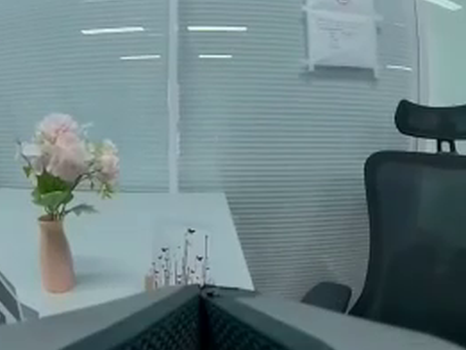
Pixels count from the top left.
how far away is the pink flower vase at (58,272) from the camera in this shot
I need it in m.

0.410

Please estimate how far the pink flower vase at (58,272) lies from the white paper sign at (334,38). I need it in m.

1.203

